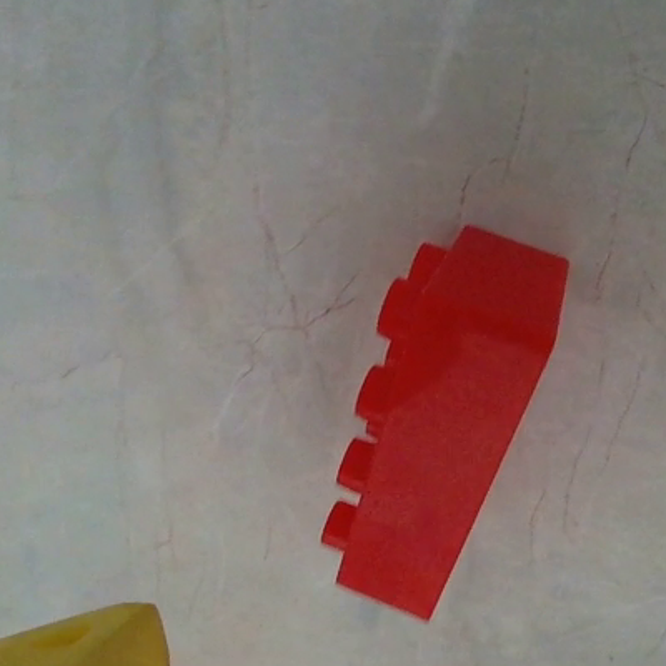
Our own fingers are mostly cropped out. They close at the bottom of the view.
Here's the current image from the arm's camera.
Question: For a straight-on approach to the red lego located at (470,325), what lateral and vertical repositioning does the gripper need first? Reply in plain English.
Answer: Move the gripper 0.2 inches to the right and 1.6 inches up.

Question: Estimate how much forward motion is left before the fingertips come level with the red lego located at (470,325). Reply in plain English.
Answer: Something like 0.6 inches.

